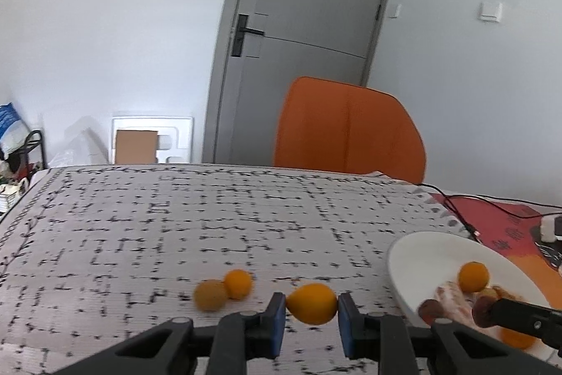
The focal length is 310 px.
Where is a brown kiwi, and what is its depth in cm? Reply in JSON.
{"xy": [211, 295], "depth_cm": 22.6}
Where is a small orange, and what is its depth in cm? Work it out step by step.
Location: (238, 283)
Edge pixels: (234, 269), (244, 299)
Apparent span = sqrt((244 - 234)^2 + (299 - 269)^2) = 32 px
Actual span: about 2.5 cm
Depth = focal length * actual span / apparent span = 310 * 2.5 / 32 = 24.2 cm
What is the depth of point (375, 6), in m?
1.437
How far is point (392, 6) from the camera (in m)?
1.380
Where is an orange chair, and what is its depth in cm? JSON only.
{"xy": [350, 128], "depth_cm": 83.0}
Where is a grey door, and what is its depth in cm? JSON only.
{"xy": [300, 54], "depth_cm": 149.0}
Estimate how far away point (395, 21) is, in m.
1.373
